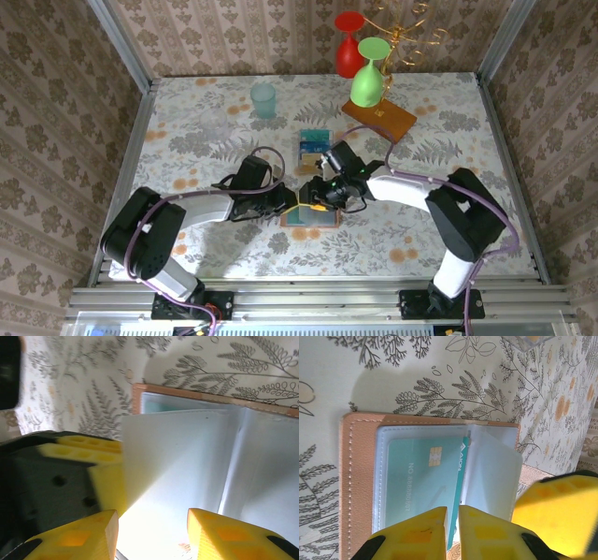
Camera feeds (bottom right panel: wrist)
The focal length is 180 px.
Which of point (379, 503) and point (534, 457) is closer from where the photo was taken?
point (379, 503)

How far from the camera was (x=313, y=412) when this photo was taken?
0.214 ft

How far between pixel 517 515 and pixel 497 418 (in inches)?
3.18

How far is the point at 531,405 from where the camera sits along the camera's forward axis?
20.2 centimetres

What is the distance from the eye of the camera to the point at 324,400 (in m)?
0.067

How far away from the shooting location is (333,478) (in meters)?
0.076

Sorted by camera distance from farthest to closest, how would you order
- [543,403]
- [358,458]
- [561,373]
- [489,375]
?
[561,373] > [543,403] > [489,375] > [358,458]

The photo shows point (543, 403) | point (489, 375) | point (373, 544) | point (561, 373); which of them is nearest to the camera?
point (373, 544)

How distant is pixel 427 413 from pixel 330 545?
0.079 metres

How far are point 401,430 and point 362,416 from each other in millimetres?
20

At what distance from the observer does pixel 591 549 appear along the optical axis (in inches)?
4.65

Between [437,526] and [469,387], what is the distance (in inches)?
3.53

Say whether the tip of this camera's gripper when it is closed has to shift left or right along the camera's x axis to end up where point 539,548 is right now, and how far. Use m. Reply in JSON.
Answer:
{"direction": "right", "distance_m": 0.026}

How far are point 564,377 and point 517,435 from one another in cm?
14.7

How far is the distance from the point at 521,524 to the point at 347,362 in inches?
4.90

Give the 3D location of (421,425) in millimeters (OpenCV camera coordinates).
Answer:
(-15, -12, 98)

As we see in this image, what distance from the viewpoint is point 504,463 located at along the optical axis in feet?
0.369

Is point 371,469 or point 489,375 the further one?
point 489,375

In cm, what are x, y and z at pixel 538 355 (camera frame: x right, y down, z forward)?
(9.0, -9.4, 18.4)

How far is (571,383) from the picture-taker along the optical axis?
0.292 metres

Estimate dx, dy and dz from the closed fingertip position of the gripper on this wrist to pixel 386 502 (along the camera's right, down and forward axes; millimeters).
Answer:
(-35, -7, 0)

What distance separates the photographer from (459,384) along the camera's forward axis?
0.376 ft

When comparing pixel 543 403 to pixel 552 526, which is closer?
pixel 552 526

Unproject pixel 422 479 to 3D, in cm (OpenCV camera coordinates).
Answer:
(-1.6, 1.8, 10.6)

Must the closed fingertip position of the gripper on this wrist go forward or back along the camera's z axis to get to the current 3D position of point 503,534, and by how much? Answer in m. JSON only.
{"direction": "back", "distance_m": 0.029}

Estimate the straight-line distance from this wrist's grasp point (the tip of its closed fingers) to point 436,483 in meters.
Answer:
0.027

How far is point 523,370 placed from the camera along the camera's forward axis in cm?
16.9
